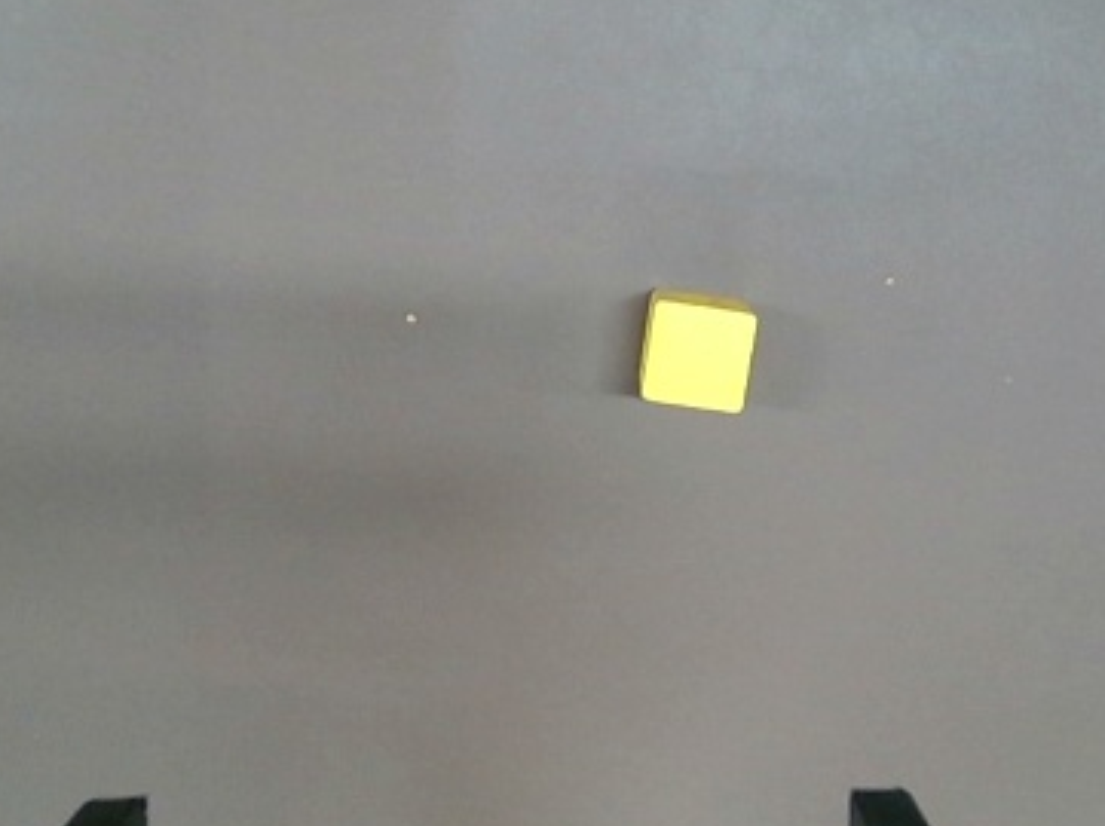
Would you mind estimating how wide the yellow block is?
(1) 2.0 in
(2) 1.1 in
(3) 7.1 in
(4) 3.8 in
(1)
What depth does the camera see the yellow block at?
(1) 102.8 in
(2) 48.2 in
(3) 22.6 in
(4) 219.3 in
(3)
